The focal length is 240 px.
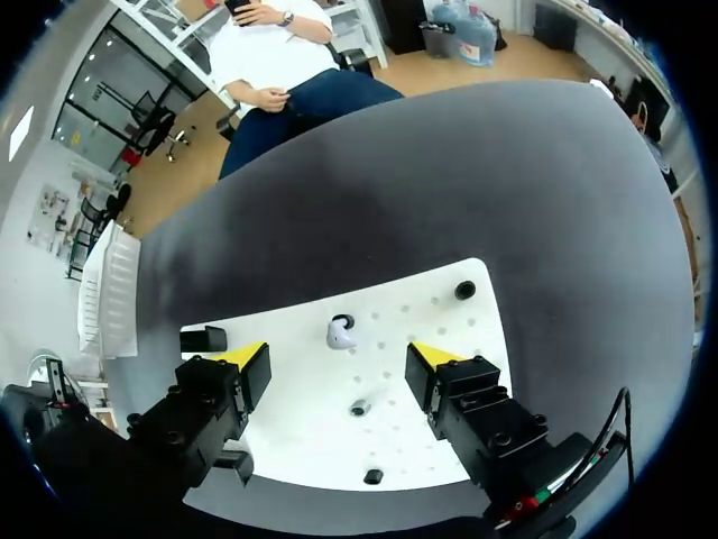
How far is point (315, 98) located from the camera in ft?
1.949

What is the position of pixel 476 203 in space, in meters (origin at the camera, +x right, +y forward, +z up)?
(0.096, 0.153, 0.043)

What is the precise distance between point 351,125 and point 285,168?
8.1cm

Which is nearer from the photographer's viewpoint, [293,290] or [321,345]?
[321,345]

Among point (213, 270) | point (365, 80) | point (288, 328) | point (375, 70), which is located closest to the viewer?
point (288, 328)

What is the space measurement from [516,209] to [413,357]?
0.440 feet

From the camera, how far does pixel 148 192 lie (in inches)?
84.58

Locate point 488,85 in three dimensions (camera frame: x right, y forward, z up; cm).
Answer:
(15.8, 17.2, 19.5)

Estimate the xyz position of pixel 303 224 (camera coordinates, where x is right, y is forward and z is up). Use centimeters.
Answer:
(-3.6, 19.9, 3.2)

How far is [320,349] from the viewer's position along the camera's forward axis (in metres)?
0.159

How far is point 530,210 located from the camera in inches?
5.38

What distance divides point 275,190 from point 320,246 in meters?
0.085

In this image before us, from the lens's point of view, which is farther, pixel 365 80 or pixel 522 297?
pixel 365 80

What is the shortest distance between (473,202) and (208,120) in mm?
2937

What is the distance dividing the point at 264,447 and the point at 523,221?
0.910 feet

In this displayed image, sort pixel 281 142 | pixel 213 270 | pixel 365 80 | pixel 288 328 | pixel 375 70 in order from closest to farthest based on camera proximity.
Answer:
pixel 288 328
pixel 213 270
pixel 365 80
pixel 281 142
pixel 375 70

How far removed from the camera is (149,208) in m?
1.990

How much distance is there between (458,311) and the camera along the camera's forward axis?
136mm

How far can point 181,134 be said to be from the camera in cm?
200.9

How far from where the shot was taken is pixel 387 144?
19.2cm

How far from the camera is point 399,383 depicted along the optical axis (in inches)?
5.33

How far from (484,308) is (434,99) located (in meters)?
0.205

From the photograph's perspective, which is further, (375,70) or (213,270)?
(375,70)
